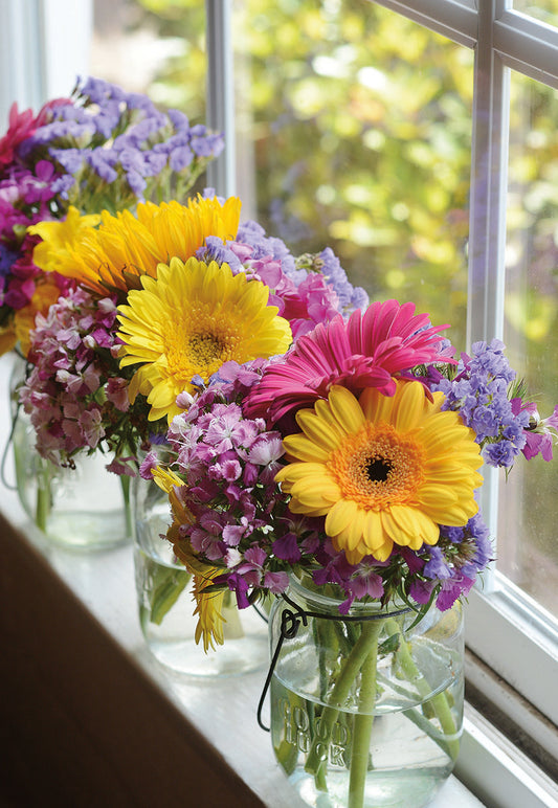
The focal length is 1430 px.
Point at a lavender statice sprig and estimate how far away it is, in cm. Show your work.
Position in the image: (120, 149)
Opposite edges: (26, 140), (217, 155)
Apparent size = sqrt((217 - 26)^2 + (155 - 140)^2) = 192 px
Real size: about 11.9 cm
Depth = focal length * real size / apparent size = 1430 * 11.9 / 192 = 88.6 cm
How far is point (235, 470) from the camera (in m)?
0.603
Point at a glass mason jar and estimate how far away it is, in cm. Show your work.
Position in the image: (181, 605)
Opposite edges: (135, 479), (229, 674)
Apparent size = sqrt((229 - 135)^2 + (674 - 479)^2) = 216 px
Real size: about 13.1 cm
Depth = focal length * real size / apparent size = 1430 * 13.1 / 216 = 86.7 cm
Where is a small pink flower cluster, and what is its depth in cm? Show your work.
Position in the image: (235, 486)
Opposite edges: (222, 366), (260, 588)
Apparent size = sqrt((260 - 222)^2 + (588 - 366)^2) = 225 px
Real size: about 9.6 cm
Depth = focal length * real size / apparent size = 1430 * 9.6 / 225 = 61.0 cm
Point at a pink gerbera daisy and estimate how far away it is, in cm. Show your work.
Position in the image: (349, 357)
Opposite edges: (244, 407), (445, 326)
Apparent size = sqrt((445 - 244)^2 + (407 - 326)^2) = 217 px
Real size: about 9.4 cm
Depth = focal length * real size / apparent size = 1430 * 9.4 / 217 = 61.9 cm
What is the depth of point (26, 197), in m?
0.863
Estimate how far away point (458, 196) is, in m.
0.830
